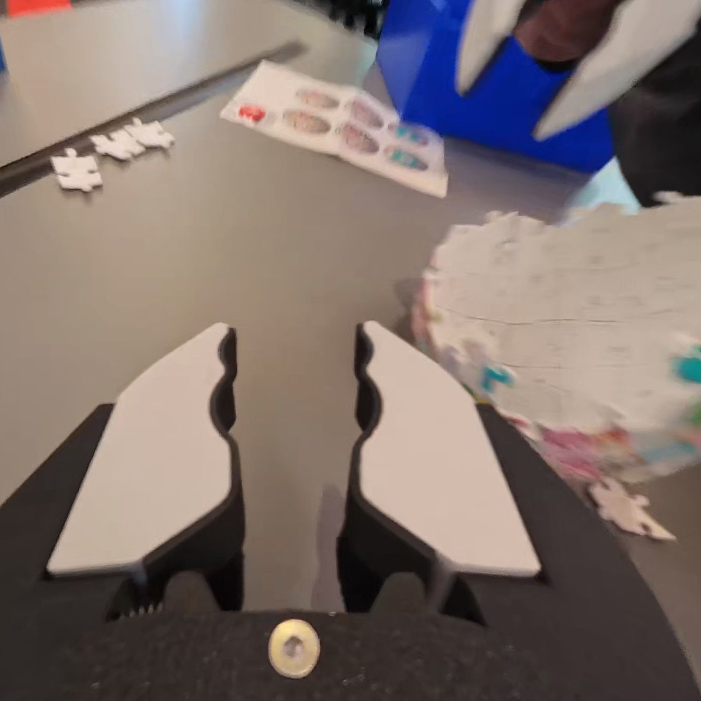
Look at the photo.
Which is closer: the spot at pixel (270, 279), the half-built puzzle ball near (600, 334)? half-built puzzle ball near (600, 334)
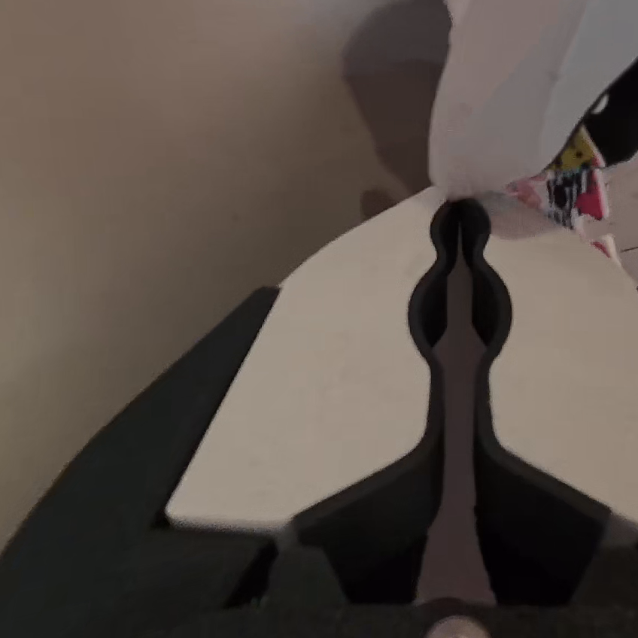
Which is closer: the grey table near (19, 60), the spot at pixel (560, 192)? spot at pixel (560, 192)
